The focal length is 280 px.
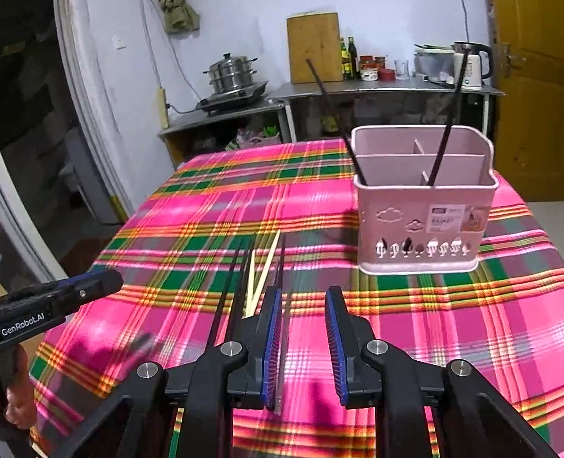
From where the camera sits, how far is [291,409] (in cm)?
19.7

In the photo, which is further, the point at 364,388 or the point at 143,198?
the point at 143,198

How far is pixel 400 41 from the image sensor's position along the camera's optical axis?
124.5 cm

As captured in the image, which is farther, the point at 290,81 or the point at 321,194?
the point at 290,81

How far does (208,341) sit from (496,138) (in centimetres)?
163.0

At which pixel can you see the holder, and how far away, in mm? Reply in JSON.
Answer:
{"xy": [424, 213], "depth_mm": 239}

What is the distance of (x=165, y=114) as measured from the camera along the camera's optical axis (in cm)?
138.2

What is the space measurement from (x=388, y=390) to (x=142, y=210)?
23.87 inches

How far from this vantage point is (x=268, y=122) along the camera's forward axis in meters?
1.346

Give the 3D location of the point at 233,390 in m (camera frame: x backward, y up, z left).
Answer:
(-0.066, -0.045, 0.014)

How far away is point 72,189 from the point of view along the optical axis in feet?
7.038

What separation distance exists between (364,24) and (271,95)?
2.422 feet

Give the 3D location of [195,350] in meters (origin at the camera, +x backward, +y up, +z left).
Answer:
(-0.265, -0.129, 0.094)

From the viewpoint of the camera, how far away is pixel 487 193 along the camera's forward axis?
0.206 meters

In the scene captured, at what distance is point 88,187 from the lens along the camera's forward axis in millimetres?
1751

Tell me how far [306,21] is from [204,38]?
2.227 ft

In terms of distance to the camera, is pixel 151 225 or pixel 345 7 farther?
pixel 345 7

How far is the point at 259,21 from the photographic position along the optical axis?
53.15 inches
